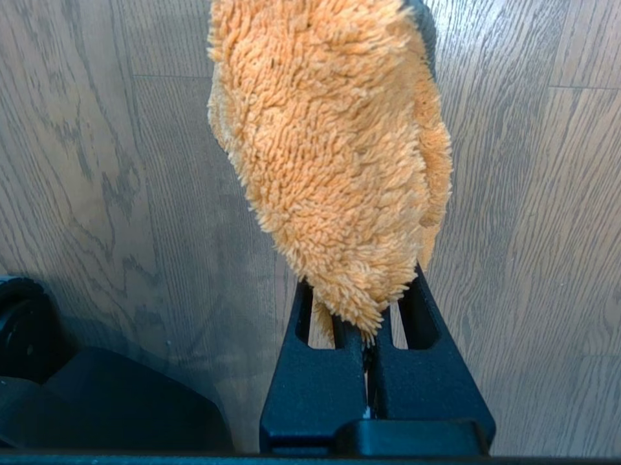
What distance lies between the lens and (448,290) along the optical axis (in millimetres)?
464

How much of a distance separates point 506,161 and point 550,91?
0.071 metres

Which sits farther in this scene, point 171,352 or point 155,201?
point 171,352

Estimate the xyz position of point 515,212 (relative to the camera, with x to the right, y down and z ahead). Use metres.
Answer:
(0.209, -0.021, 0.420)

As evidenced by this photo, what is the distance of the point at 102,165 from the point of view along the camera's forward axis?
41.2 cm

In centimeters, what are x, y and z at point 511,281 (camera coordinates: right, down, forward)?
(22.3, 5.5, 45.6)

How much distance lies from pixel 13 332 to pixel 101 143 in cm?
20.9

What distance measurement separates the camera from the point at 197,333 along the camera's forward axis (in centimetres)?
50.0

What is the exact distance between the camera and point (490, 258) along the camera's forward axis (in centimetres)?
44.5

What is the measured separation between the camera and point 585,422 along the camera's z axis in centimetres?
54.4

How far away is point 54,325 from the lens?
1.595ft

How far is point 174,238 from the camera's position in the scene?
445mm

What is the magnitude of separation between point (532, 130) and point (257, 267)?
1.009 ft

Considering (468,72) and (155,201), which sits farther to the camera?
(155,201)

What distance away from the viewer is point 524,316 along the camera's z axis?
0.478m

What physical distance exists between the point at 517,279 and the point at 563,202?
0.096 m

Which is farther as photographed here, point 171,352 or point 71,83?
point 171,352

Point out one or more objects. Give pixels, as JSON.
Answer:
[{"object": "small fluffy orange-yellow microfibre cloth", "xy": [337, 148]}]
